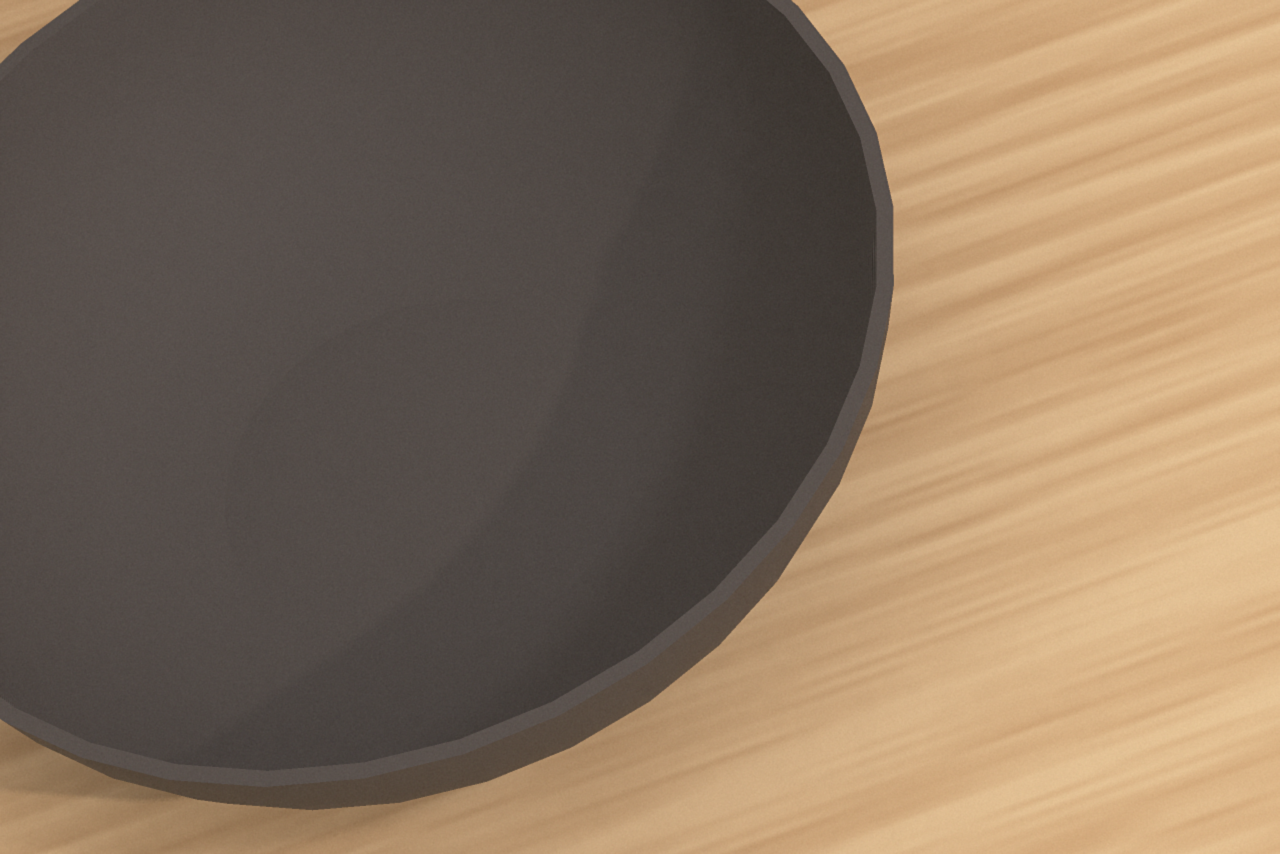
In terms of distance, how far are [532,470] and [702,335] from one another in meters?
0.040

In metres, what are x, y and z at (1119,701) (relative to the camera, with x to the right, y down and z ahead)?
(0.082, 0.047, 0.800)

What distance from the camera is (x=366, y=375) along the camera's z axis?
870mm

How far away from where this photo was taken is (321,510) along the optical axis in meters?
0.855

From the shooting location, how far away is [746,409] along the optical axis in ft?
2.747

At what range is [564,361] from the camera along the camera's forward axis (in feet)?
2.826

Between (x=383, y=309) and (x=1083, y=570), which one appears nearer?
(x=1083, y=570)

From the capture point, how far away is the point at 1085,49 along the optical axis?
2.890 ft

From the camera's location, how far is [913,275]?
2.822 feet

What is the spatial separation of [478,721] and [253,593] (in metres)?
0.058

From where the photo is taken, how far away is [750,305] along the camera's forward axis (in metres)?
0.846

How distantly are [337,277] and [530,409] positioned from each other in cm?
5.1

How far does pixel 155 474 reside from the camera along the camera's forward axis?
86.5 cm

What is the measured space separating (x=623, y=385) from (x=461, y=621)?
0.182ft

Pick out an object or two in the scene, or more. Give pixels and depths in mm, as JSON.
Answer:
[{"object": "bowl", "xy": [412, 373], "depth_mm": 868}]

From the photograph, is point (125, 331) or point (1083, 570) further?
point (125, 331)

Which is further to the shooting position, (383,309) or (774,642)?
(383,309)

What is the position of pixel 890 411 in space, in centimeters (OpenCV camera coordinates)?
(4.5, -0.3, 84.4)
